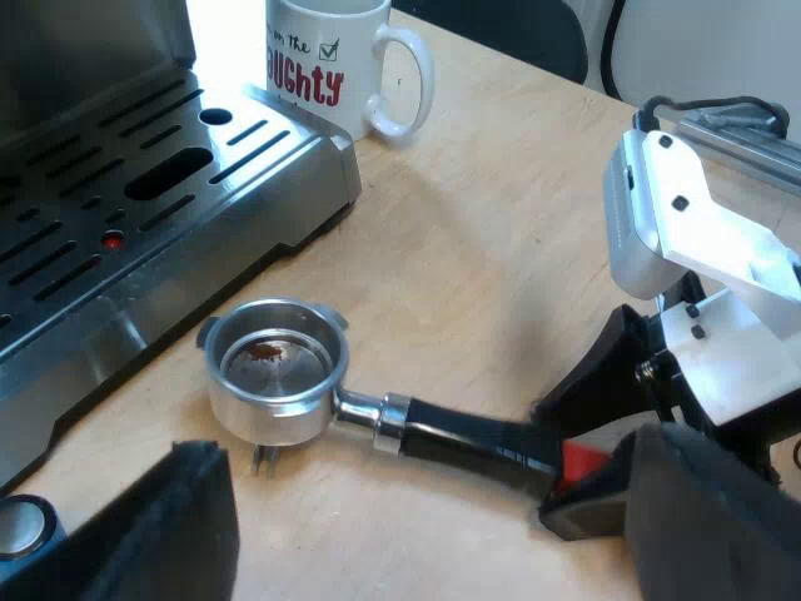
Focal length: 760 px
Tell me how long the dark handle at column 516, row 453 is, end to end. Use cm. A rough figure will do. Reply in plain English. The actual length of the dark handle at column 516, row 453 is close to 7 cm.
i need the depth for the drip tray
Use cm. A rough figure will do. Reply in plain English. The estimated depth of the drip tray from the camera is 38 cm.
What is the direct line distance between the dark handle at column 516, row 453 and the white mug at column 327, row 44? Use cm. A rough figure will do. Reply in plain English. Going straight from the dark handle at column 516, row 453 to the white mug at column 327, row 44 covers 29 cm.
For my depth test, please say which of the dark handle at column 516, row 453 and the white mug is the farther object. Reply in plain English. Between the dark handle at column 516, row 453 and the white mug, the object deeper in the scene is the white mug.
